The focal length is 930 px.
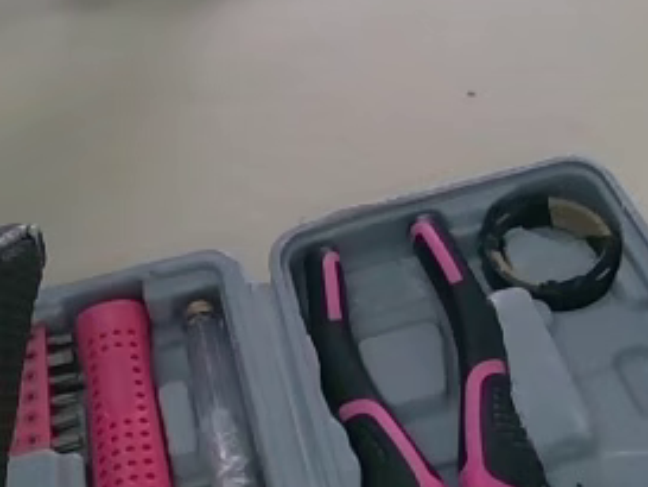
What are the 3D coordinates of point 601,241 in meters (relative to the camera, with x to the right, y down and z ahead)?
(0.090, -0.001, 0.309)

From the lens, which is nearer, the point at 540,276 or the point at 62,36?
the point at 540,276

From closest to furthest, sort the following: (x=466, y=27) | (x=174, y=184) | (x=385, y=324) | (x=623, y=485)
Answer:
(x=623, y=485) < (x=385, y=324) < (x=174, y=184) < (x=466, y=27)

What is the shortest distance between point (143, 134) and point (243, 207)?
6.1 cm

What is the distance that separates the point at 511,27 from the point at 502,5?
15 millimetres

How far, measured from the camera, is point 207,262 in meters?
0.306

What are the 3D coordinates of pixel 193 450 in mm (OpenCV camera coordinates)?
(-38, 60, 275)

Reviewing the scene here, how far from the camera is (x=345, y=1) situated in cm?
42.0

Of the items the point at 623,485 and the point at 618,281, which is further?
the point at 618,281

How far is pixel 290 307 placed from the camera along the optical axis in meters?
0.294

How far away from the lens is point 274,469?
260mm

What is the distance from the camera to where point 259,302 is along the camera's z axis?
29.7 cm

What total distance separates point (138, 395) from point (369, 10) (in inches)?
8.37

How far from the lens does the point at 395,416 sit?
27.4 centimetres

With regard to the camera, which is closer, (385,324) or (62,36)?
(385,324)

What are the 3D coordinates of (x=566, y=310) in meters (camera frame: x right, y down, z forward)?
(0.075, 0.020, 0.298)

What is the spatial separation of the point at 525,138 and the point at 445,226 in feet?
0.221

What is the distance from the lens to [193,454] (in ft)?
0.901

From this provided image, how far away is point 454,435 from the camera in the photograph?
0.272m

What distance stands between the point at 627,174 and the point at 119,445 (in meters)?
0.200

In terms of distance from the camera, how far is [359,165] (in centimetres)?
35.6

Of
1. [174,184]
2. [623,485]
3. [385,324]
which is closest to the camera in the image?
[623,485]

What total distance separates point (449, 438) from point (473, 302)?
42 mm
